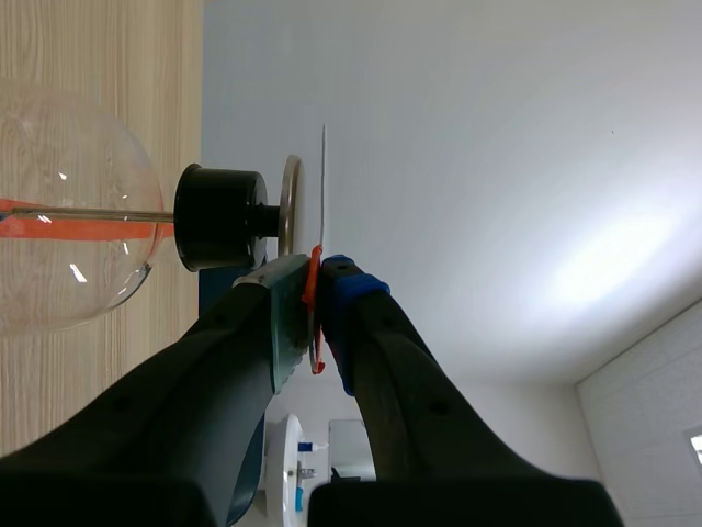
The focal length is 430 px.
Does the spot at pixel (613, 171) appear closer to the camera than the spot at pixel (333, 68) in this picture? no
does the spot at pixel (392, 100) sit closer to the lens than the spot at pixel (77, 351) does no
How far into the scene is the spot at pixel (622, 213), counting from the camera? 145.3 centimetres
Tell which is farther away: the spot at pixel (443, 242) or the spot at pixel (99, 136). the spot at pixel (443, 242)
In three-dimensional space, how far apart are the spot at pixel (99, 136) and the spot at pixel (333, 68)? 83.8 centimetres
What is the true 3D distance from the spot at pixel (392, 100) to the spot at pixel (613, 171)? 73.5 centimetres
